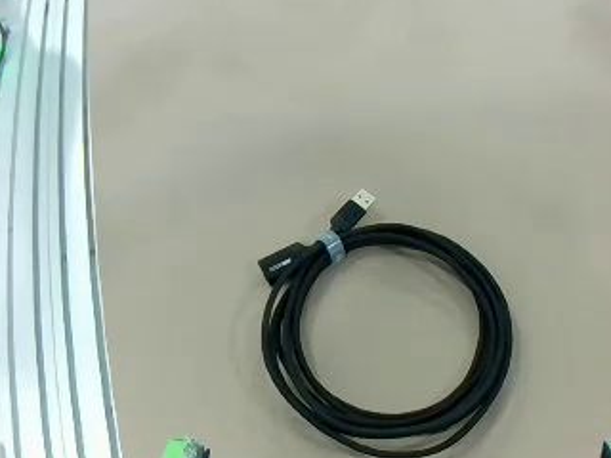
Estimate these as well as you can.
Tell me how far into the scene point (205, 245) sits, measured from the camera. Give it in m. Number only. 0.471
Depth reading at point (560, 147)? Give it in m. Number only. 0.496
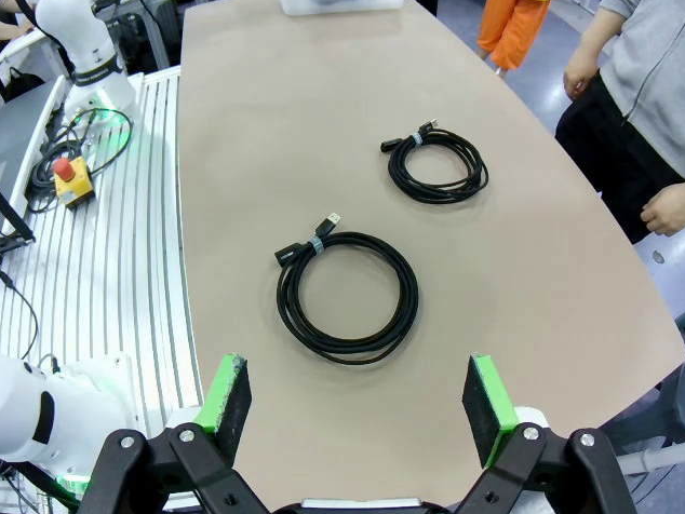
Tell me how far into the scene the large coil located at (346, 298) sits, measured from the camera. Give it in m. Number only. 0.424
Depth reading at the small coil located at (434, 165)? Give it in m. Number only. 0.532
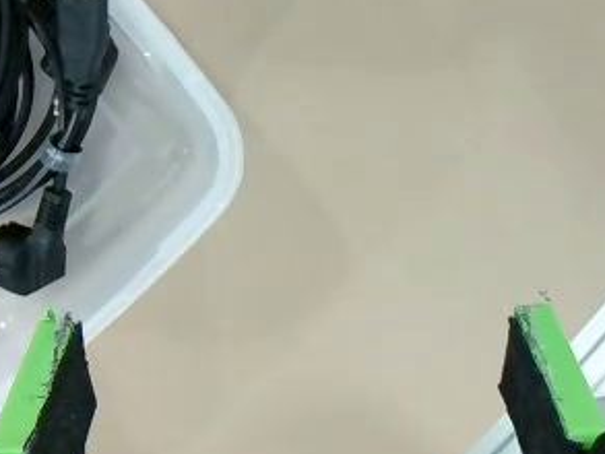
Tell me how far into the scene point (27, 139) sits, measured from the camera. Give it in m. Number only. 0.400
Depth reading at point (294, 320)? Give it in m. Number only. 0.443
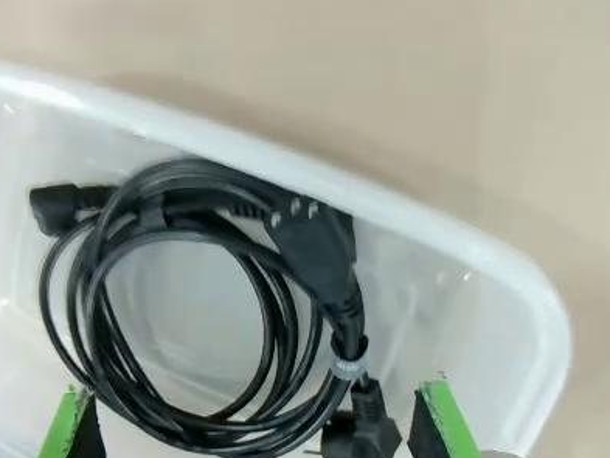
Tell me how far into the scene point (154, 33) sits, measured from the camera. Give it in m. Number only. 0.296
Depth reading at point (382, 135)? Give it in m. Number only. 0.290
